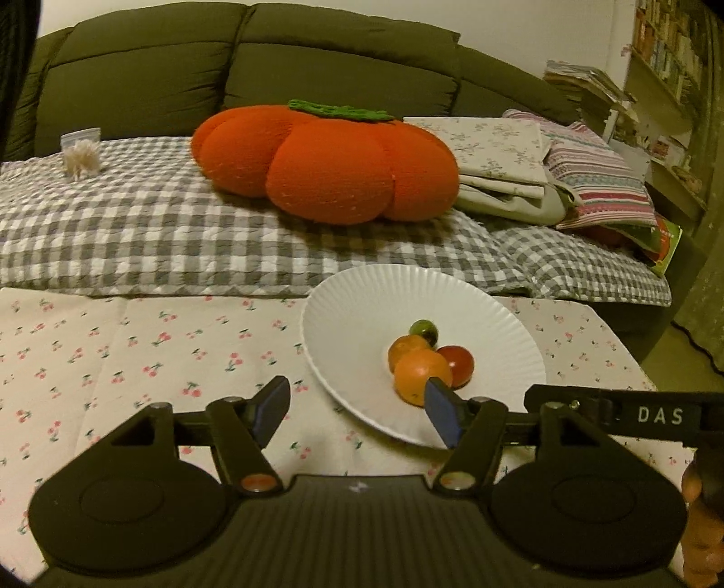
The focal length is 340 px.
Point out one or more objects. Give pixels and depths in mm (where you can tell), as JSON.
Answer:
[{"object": "orange pumpkin cushion", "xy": [326, 163], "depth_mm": 303}, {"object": "checked blanket", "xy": [180, 235], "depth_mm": 302}, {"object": "white ridged plate", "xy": [353, 317], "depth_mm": 300}, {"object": "red tomato", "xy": [457, 362]}, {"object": "tablecloth", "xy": [135, 357], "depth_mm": 236}]

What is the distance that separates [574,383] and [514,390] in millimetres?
124

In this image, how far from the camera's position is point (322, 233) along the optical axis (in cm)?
36.1

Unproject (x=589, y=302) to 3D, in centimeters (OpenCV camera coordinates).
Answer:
(39.5, -0.3, 47.6)

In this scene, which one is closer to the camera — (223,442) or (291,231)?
(223,442)

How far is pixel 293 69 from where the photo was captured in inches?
26.07

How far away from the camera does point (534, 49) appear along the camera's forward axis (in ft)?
2.941

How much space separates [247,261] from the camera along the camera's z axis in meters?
0.317

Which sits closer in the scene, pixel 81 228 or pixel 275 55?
pixel 81 228

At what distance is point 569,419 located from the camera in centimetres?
7.7

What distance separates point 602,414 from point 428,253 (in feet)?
0.947

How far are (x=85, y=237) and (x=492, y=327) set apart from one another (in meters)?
0.433

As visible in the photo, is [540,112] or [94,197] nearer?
[94,197]

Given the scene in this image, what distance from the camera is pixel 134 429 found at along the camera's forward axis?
0.073m

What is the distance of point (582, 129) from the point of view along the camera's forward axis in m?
0.671

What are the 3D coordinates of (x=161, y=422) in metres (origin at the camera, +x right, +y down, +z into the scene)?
(-0.053, 0.032, 0.076)

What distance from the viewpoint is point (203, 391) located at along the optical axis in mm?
228

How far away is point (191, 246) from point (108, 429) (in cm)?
19.3
